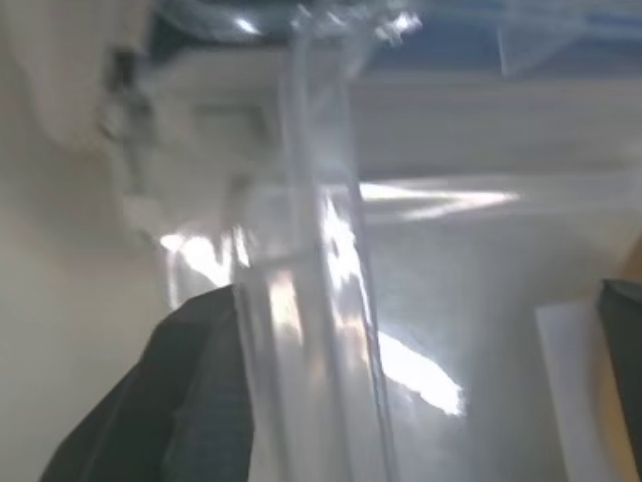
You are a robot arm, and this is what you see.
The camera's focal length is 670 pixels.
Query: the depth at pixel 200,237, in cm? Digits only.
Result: 15.5
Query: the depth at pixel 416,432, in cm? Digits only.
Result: 16.1
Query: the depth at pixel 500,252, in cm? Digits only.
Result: 17.8
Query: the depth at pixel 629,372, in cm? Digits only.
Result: 8.8
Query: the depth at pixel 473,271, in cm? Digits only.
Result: 17.4
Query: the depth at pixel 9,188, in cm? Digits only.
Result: 14.7
